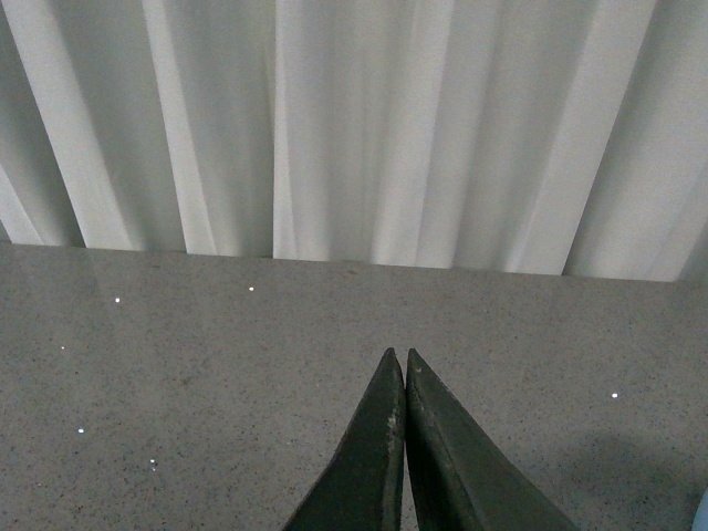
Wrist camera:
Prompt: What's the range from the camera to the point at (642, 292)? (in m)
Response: 0.617 m

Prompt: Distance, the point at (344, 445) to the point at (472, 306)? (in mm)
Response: 528 mm

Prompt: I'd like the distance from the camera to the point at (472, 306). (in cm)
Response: 57.3 cm

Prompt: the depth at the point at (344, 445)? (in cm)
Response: 6.9 cm

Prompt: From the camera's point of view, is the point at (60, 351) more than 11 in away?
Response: Yep

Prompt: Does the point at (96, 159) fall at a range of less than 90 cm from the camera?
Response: Yep

